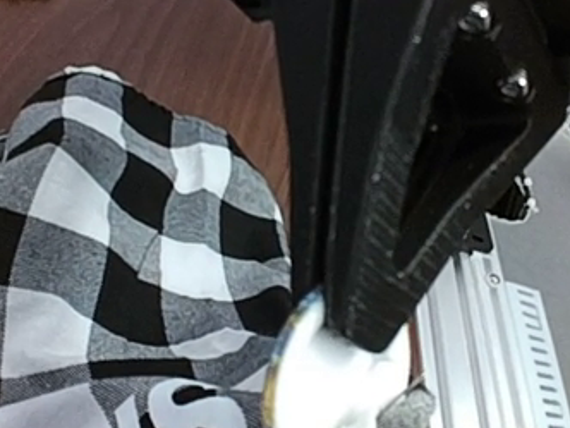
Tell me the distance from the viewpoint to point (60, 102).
30.6cm

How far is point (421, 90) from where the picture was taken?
9.3cm

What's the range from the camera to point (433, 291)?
41.0cm

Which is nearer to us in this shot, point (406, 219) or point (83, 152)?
point (406, 219)

